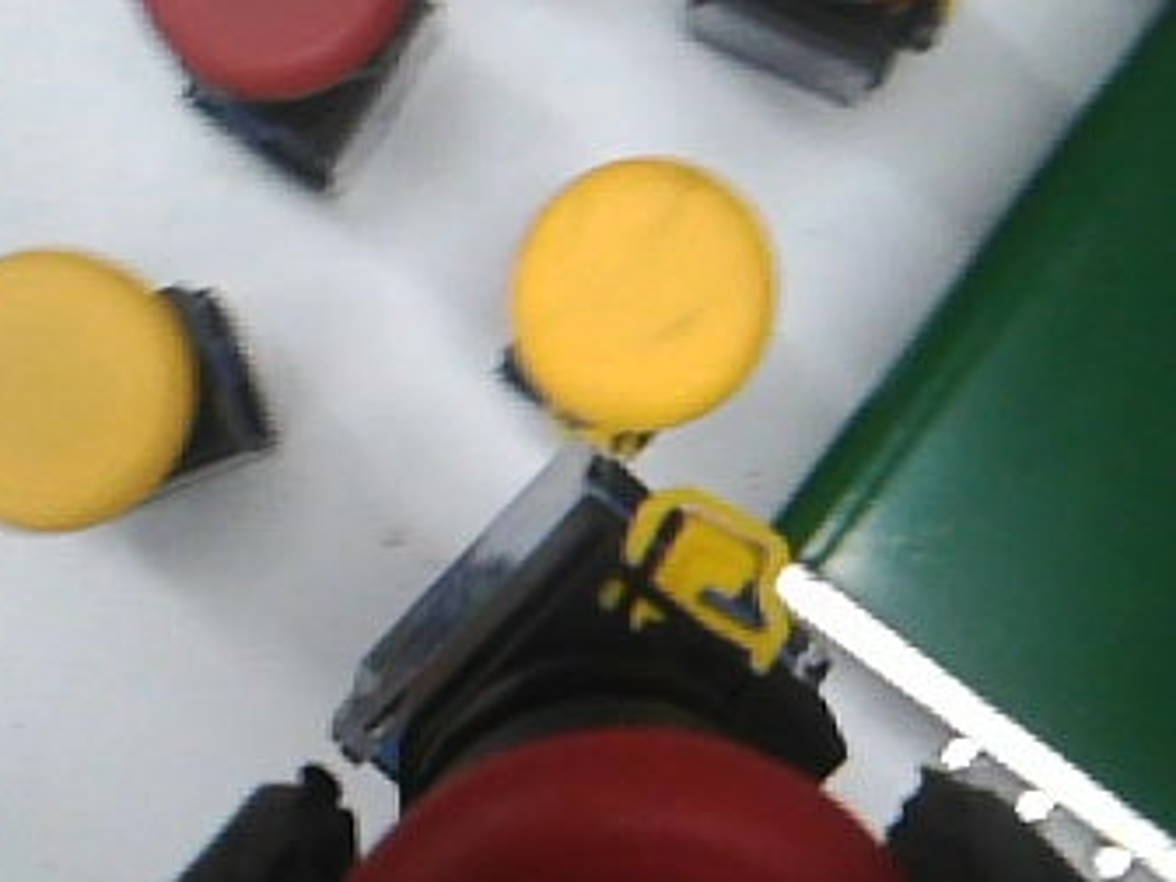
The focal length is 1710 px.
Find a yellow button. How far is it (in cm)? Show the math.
Location: (54, 376)
Opposite edges: (52, 253), (52, 530)
Size in the image = 530 - 253 = 277 px
Real size ≈ 3.7 cm
Depth = focal length * real size / size in the image = 1710 * 3.7 / 277 = 22.8 cm
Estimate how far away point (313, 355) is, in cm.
30.8
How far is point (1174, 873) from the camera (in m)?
0.25
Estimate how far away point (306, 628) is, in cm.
30.9
